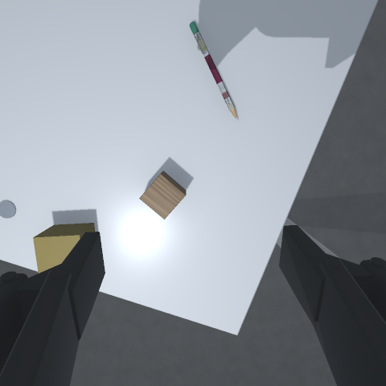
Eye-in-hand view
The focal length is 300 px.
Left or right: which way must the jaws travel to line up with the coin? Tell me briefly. Easy: left.
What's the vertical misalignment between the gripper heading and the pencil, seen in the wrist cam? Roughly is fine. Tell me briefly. Shift 82 mm up to line up.
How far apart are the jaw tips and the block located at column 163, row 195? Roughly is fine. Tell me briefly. Looks like 200 mm.
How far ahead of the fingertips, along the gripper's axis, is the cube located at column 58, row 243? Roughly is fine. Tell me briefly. That'd be 175 mm.
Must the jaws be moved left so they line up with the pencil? No.
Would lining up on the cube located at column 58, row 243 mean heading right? No.
